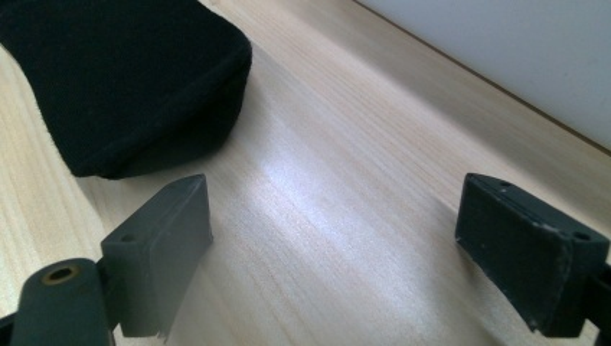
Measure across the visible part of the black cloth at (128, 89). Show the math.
Physical size ≈ 8.8 cm
Endpoints: (33, 89), (244, 89)
Apparent size = 244 - 33 = 211 px
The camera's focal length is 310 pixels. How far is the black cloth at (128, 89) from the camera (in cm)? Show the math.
Depth = focal length · physical size / apparent size = 310 · 8.8 / 211 = 12.9 cm
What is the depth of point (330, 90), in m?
0.133
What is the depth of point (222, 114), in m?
0.120
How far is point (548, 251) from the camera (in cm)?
6.2
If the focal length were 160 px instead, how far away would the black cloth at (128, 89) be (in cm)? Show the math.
Depth = focal length · physical size / apparent size = 160 · 8.8 / 211 = 6.7 cm
